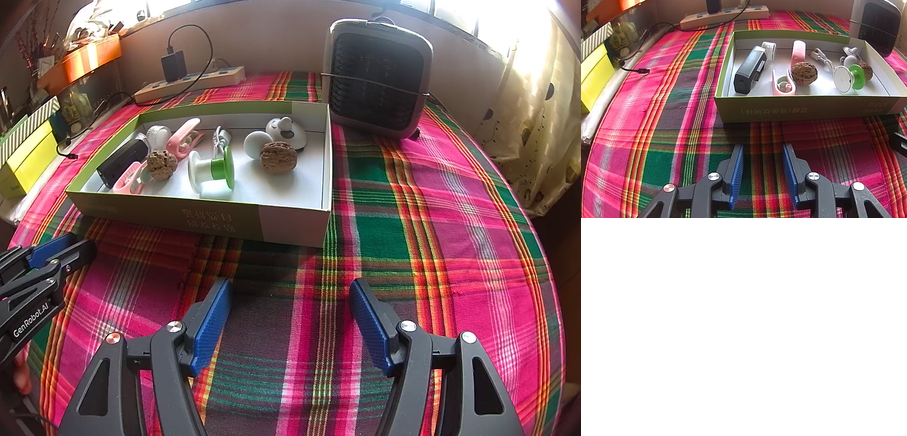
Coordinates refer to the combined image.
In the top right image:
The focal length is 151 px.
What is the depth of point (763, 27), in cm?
31.4
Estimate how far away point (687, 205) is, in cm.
6.1
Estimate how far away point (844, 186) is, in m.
0.070
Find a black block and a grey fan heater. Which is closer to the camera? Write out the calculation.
Black block: at (749, 70), depth: about 15.4 cm
Grey fan heater: at (876, 23), depth: about 19.6 cm
Compare the depths: 15.4 < 19.6
Closer: black block
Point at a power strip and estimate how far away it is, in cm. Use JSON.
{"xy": [724, 17], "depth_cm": 34.3}
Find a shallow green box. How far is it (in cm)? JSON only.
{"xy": [812, 110], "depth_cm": 13.4}
